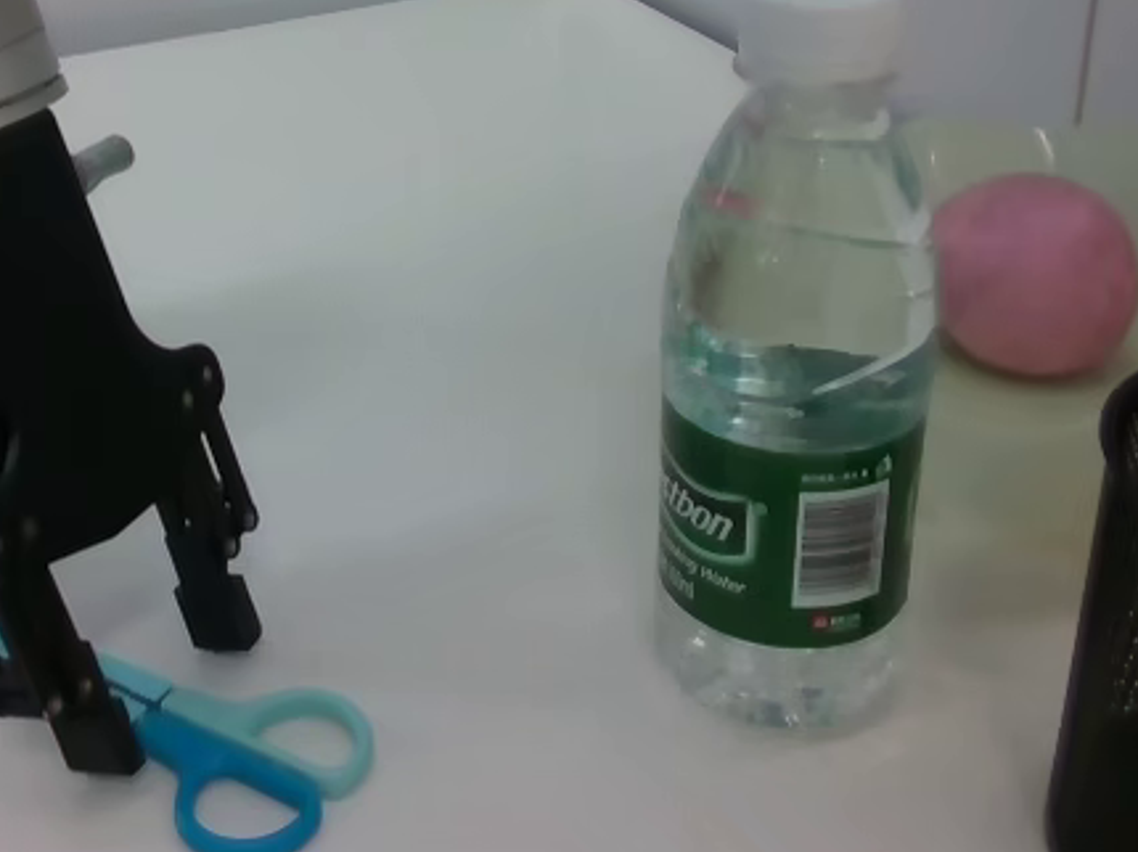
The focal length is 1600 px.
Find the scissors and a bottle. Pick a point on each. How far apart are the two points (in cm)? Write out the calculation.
Scissors: pixel (210, 739), depth: about 38.7 cm
Bottle: pixel (797, 347), depth: about 34.1 cm
Gap across the image: about 16.2 cm
Depth gap = 38.7 - 34.1 = 4.6 cm
Distance = sqrt(gap across the image^2 + depth gap^2) = sqrt(16.2^2 + 4.6^2) = 16.8 cm
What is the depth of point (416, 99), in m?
0.781
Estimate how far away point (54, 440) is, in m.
0.344
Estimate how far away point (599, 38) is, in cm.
84.9
